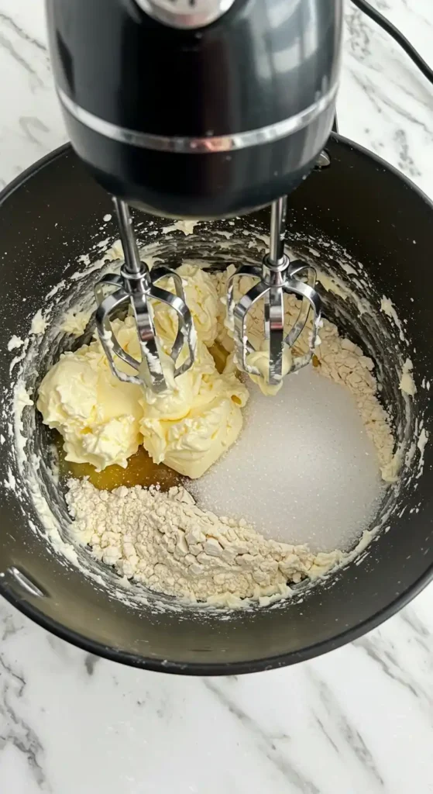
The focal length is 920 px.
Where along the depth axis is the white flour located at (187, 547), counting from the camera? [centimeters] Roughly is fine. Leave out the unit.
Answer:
52
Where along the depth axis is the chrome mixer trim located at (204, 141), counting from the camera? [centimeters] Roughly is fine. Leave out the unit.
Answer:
30
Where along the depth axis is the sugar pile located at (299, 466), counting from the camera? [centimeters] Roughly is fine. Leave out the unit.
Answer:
54
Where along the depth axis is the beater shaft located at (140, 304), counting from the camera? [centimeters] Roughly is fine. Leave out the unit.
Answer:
41
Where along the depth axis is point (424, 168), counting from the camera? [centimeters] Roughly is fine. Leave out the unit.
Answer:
56
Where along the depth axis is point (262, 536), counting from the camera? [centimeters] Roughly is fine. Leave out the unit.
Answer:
53
